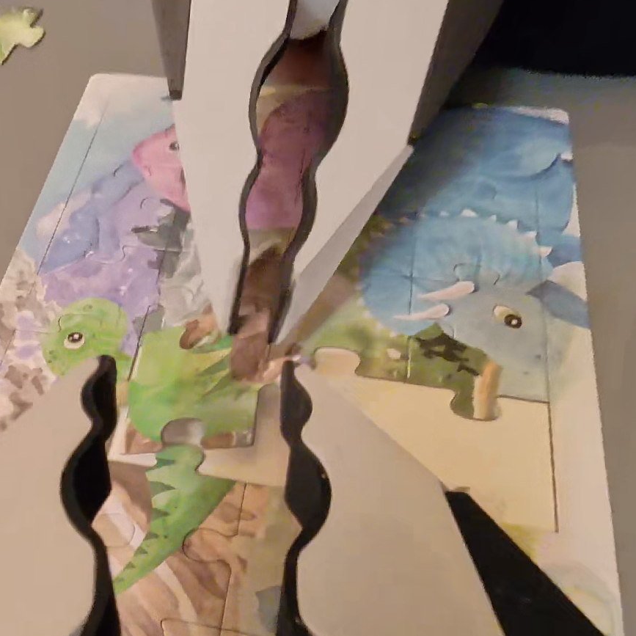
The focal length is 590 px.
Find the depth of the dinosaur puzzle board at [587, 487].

Close to 19.5 centimetres.

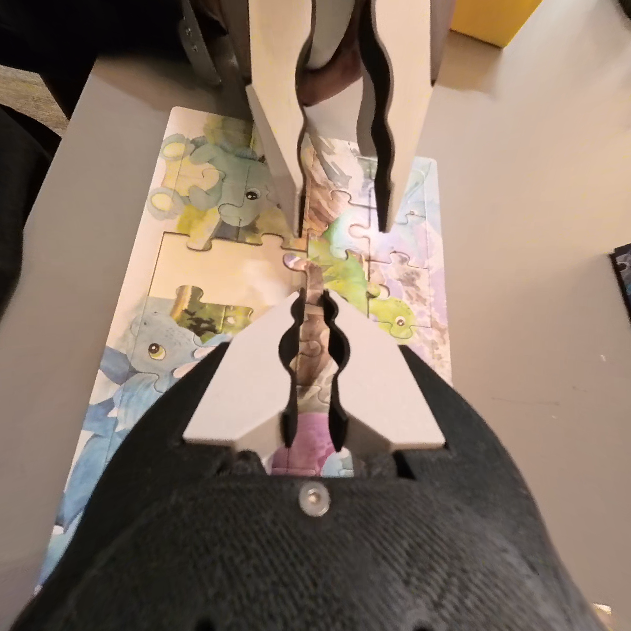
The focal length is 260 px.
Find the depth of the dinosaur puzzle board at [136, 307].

Close to 16.0 centimetres.

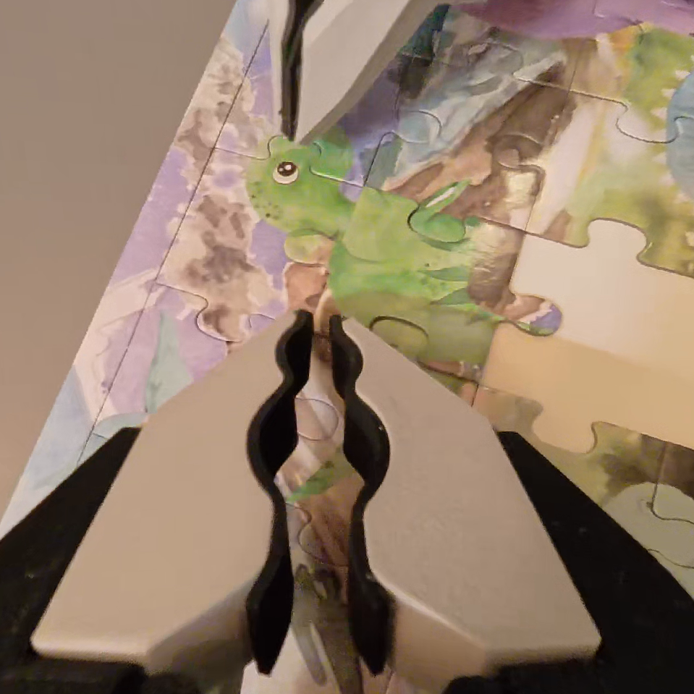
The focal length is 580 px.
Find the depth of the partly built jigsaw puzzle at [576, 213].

Close to 16.4 centimetres.

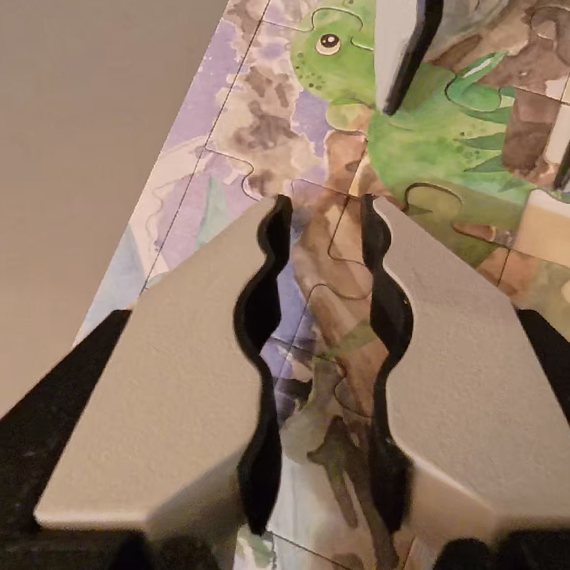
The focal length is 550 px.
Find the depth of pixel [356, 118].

Close to 15.8 centimetres.

